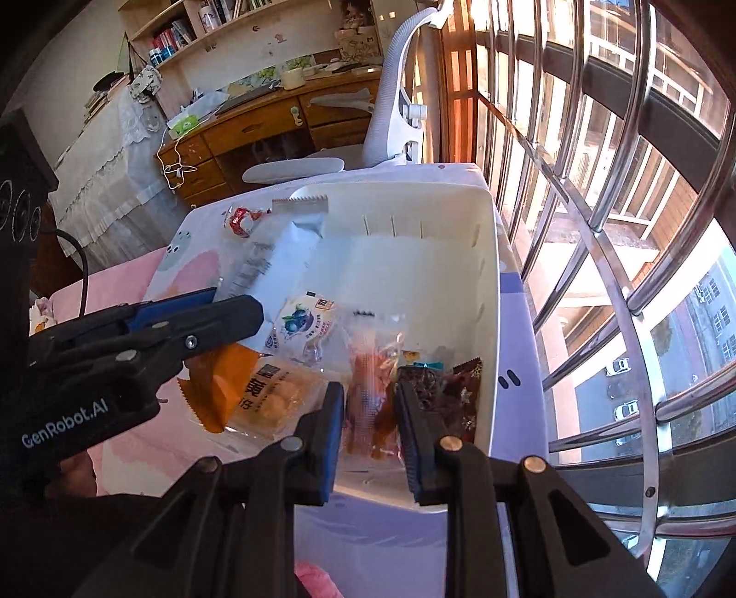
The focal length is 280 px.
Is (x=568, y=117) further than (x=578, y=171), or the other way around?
(x=578, y=171)

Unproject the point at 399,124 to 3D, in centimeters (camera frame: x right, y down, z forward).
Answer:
(6.9, -43.0, 52.0)

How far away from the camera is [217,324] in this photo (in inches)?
3.86

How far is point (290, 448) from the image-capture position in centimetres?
7.5

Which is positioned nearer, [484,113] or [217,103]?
[484,113]

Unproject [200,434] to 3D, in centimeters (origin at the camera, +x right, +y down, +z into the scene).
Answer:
(-21.1, 14.8, 28.3)

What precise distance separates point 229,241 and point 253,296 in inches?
16.27

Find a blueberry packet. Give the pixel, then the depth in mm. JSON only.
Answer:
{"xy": [306, 328], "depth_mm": 279}

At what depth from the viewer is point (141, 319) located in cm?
10.7

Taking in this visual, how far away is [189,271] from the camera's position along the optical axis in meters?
0.441

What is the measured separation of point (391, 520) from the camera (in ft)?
0.689

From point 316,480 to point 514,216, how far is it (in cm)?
62.9

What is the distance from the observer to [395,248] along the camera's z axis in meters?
0.362

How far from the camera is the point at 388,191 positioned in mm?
315

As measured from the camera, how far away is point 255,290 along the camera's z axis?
0.392ft

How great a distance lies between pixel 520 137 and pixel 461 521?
1.911 feet

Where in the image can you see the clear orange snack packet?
[368, 391]

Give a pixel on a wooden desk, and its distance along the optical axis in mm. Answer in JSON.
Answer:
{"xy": [257, 124], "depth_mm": 911}

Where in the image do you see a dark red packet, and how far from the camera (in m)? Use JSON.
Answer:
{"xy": [453, 396], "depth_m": 0.219}

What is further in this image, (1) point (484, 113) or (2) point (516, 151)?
(1) point (484, 113)

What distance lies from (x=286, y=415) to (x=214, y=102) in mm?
1703
